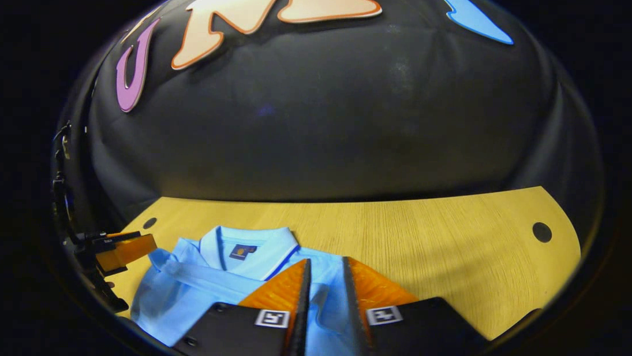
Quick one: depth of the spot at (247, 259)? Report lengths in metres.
About 0.224 metres.
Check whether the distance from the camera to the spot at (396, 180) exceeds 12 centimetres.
Yes.
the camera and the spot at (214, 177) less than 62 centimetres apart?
Yes.
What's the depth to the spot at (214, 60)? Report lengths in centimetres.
About 20.8 centimetres.
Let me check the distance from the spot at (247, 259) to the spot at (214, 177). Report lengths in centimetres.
About 20.4 centimetres.
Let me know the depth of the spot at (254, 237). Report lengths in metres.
About 0.270 metres.
